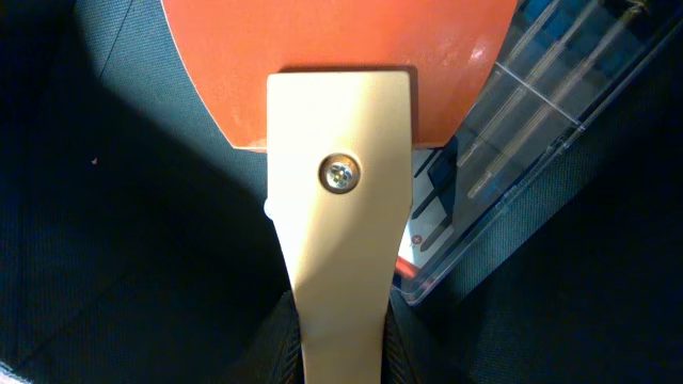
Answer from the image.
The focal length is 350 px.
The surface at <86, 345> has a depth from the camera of 0.099 m.
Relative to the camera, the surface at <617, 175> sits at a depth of 0.120 m.
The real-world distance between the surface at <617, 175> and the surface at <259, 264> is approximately 0.141 m.
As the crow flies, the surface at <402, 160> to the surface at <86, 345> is 0.104 m.
